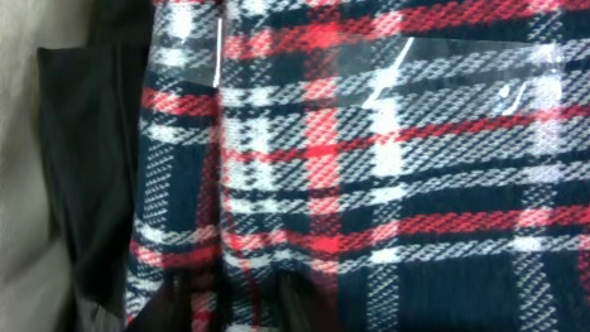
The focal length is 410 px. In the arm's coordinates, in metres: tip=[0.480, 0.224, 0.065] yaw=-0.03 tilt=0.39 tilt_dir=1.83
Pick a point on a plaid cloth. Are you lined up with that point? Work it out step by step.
Plaid cloth: at (457, 215)
Spot straight below the gripper: (244, 290)
Gap right in the image: about 0.041 m
Gap up in the image: about 0.022 m
Image right, in the arm's axes = (cos(yaw), sin(yaw)) = (cos(-0.03), sin(-0.03)) = (1.000, -0.030)
Image up, in the arm's axes = (-sin(yaw), cos(yaw)) = (0.030, 1.000)
Move = gap right * image right + gap up * image up = 0.041 * (1.000, -0.030) + 0.022 * (0.030, 1.000) = (0.042, 0.021) m
New position = tip + move = (0.480, 0.224) + (0.042, 0.021) = (0.522, 0.245) m
Distance to move = sqrt(0.042^2 + 0.021^2) = 0.047 m
Lined up (within 0.02 m)? 0.047 >= 0.02, so no
